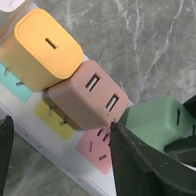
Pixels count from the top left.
Input: For a two-finger grasp, how wide is the yellow charger seen at (42, 51)? I need it in centimetres.
Output: About 4.1 cm
Input: how far is it the yellow charger seen at (42, 51) to the free pink socket seen at (95, 149)
I need it in centimetres.
Output: About 9.2 cm
Input: Which sits further from the lens, the yellow charger seen at (42, 51) or the free pink socket seen at (95, 149)?
Output: The free pink socket
